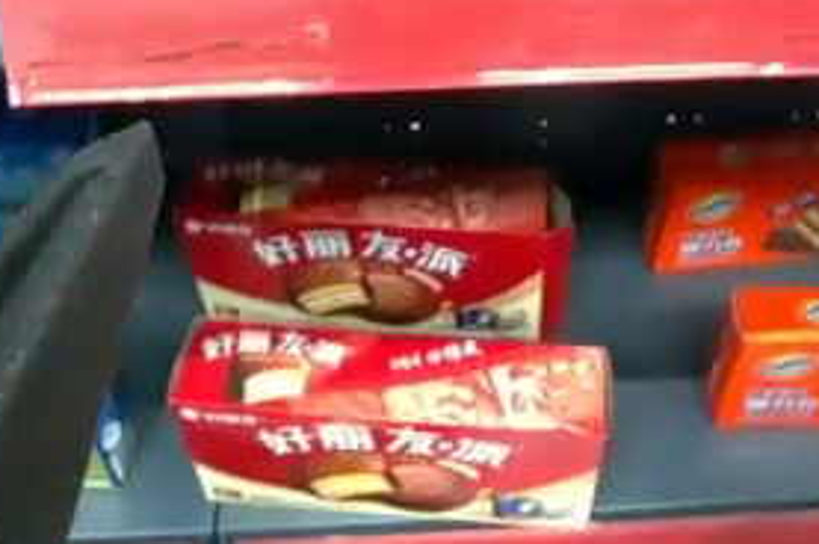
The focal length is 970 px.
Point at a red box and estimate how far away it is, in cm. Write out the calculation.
Pixel: (374, 424)
Edge pixels: (172, 405), (605, 438)
Apparent size = sqrt((605 - 172)^2 + (438 - 405)^2) = 434 px
Actual size ≈ 23.4 cm
Distance from the camera = focal length * actual size / apparent size = 970 * 23.4 / 434 = 52.3 cm
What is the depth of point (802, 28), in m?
0.304
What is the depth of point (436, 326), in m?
0.673
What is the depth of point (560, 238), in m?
0.609
